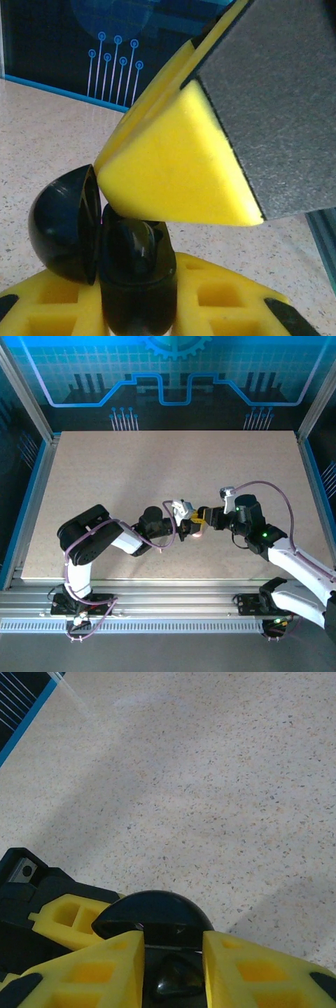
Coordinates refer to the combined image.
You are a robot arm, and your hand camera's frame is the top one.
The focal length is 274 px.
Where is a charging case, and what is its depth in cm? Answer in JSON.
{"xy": [135, 290], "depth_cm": 6.1}
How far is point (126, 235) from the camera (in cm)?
6.6
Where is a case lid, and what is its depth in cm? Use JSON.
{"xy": [61, 232], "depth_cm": 6.0}
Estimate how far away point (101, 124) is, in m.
0.495
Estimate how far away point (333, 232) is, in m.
0.356
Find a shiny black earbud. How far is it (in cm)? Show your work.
Location: (138, 246)
Opposite edges: (98, 269), (176, 269)
Size in pixels = 176 − 98 = 78 px
Actual size ≈ 1.9 cm
Depth = focal length × actual size / size in pixels = 274 × 1.9 / 78 = 6.7 cm
